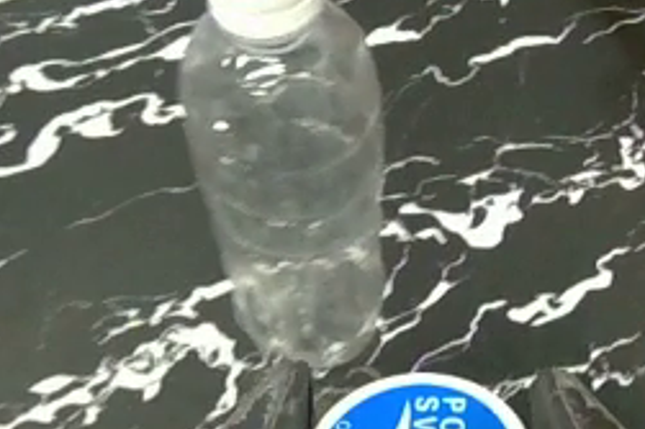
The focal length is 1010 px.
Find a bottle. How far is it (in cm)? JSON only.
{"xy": [281, 88], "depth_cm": 29.3}
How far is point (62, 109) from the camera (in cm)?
50.2
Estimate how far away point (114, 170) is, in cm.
48.4
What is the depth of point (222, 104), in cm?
29.8
